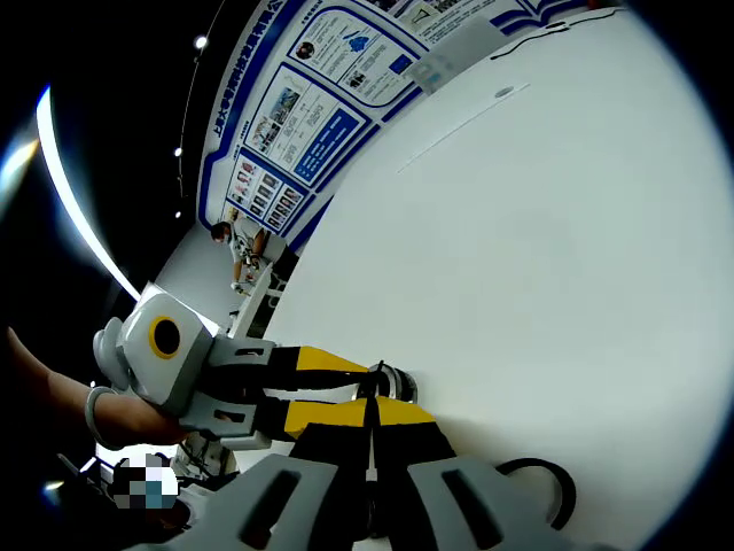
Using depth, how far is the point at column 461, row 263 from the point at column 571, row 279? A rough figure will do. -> around 8 centimeters
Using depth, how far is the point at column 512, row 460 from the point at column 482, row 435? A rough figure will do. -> around 2 centimeters
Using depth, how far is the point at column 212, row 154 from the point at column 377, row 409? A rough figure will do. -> around 362 centimeters
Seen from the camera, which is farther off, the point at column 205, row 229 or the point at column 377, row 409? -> the point at column 205, row 229
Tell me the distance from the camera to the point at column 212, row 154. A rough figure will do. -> around 240 centimeters
